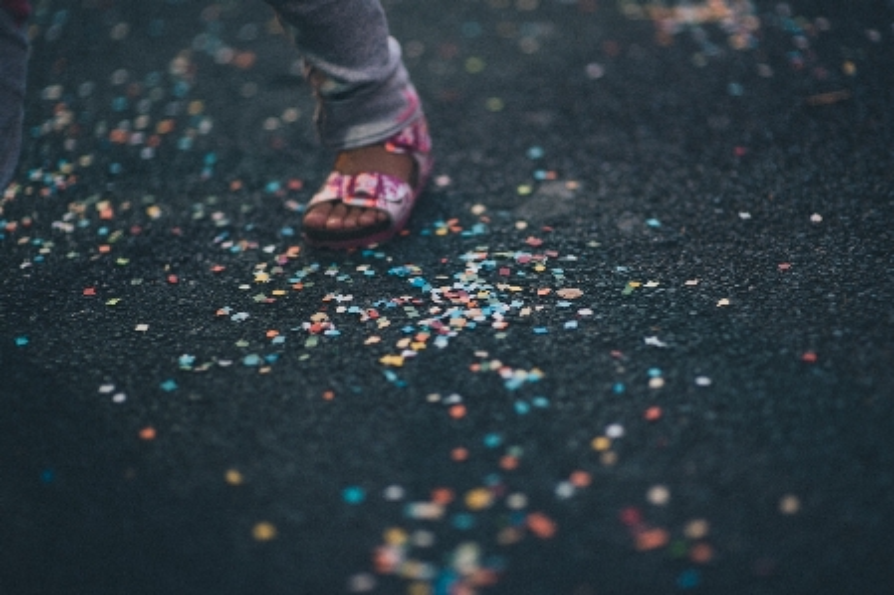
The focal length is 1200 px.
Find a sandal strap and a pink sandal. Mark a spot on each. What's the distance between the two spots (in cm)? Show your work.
Sandal strap: at (365, 192), depth ≈ 80.3 cm
Pink sandal: at (377, 192), depth ≈ 80.3 cm
Difference across the image ≈ 0.8 cm
Depth difference = 80.3 - 80.3 = 0.0 cm
Distance = √(difference across the image² + depth difference²) = √(0.8² + 0.0²) = 0.8 cm
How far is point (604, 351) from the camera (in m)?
0.687
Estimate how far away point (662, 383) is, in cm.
66.0
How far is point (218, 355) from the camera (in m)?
0.706
